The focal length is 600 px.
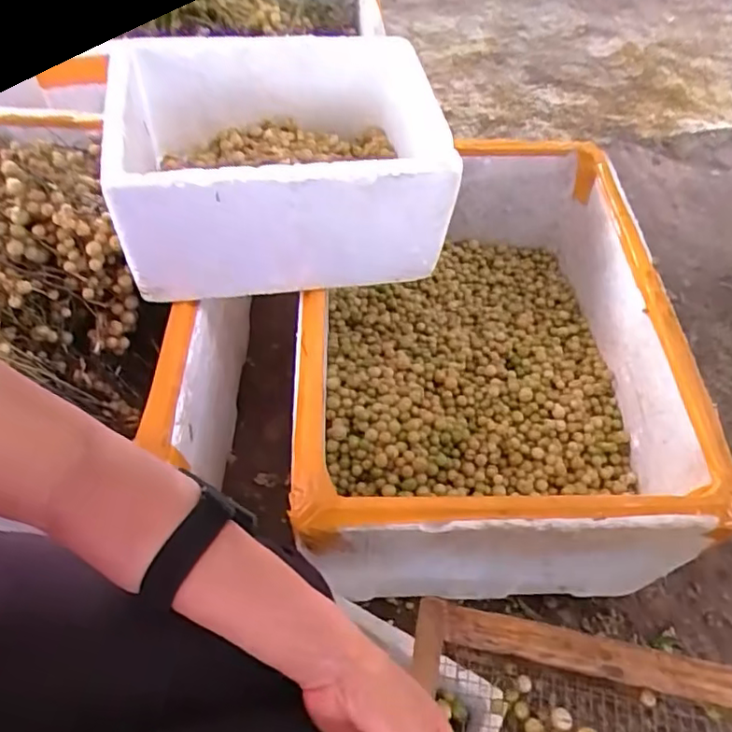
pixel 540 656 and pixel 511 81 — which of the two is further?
pixel 511 81

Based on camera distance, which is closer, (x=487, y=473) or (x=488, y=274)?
(x=487, y=473)

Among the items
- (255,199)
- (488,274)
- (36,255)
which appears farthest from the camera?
(488,274)

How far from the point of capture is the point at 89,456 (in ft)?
1.121

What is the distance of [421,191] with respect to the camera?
57.7 cm

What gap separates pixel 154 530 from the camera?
1.145 ft

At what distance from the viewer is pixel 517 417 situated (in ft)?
2.403

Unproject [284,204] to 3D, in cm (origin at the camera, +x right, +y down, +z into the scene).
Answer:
(-7.7, -15.2, 55.8)

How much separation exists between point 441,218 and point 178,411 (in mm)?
332

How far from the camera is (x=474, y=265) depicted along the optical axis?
0.927 m

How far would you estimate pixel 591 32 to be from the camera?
149.7cm

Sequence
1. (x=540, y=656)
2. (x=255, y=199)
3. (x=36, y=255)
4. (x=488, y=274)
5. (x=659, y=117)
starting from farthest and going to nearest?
(x=659, y=117)
(x=488, y=274)
(x=36, y=255)
(x=255, y=199)
(x=540, y=656)

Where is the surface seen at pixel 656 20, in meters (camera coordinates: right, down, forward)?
(0.827, -0.984, 1.695)

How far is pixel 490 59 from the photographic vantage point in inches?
53.89

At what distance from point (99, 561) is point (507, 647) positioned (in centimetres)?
31.2

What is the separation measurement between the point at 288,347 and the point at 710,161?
1002 millimetres

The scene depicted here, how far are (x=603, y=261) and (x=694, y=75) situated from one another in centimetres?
93.1

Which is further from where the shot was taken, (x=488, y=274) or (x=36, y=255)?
(x=488, y=274)

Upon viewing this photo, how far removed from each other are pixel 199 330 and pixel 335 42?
14.00 inches

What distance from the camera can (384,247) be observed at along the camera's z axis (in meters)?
0.625

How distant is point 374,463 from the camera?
657 millimetres

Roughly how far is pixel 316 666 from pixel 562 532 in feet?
1.006

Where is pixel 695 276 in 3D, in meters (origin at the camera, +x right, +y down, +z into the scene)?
(0.603, -0.163, 1.093)
